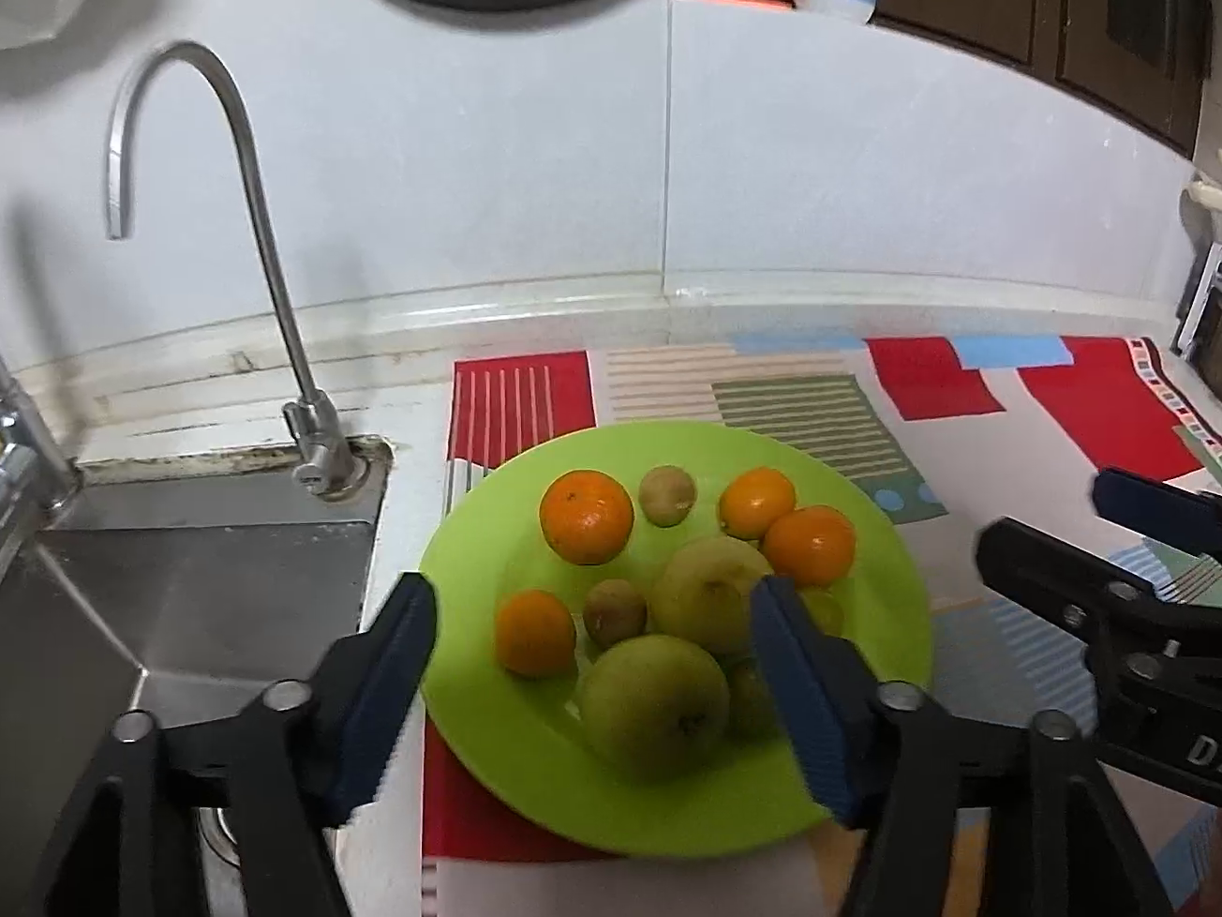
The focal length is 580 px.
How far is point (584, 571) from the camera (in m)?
0.26
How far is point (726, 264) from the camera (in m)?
0.38
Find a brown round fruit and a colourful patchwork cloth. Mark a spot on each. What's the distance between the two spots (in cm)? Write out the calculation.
Brown round fruit: pixel (664, 493), depth ≈ 26.1 cm
Colourful patchwork cloth: pixel (961, 434), depth ≈ 33.4 cm
Difference across the image ≈ 22.0 cm
Depth difference = 33.4 − 26.1 = 7.3 cm
Distance = √(difference across the image² + depth difference²) = √(22.0² + 7.3²) = 23.2 cm
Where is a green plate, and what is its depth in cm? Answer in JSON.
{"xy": [514, 730], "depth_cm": 18.4}
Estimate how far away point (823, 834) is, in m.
0.16
